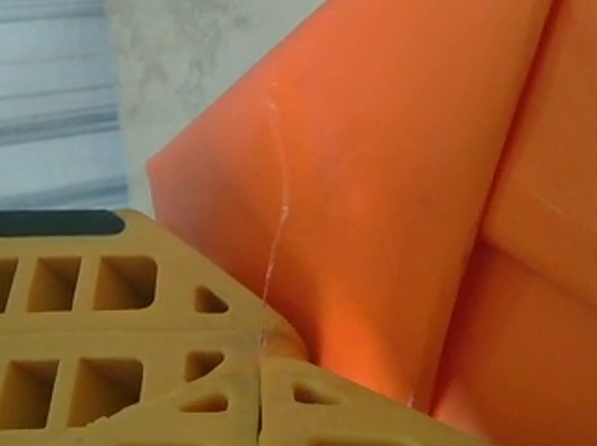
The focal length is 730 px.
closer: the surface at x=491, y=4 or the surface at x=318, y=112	The surface at x=491, y=4
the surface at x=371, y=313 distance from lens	4.0 in
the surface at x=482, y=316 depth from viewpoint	3.3 in
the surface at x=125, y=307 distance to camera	4.9 in
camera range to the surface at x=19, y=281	4.8 in
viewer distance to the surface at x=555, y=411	3.1 in
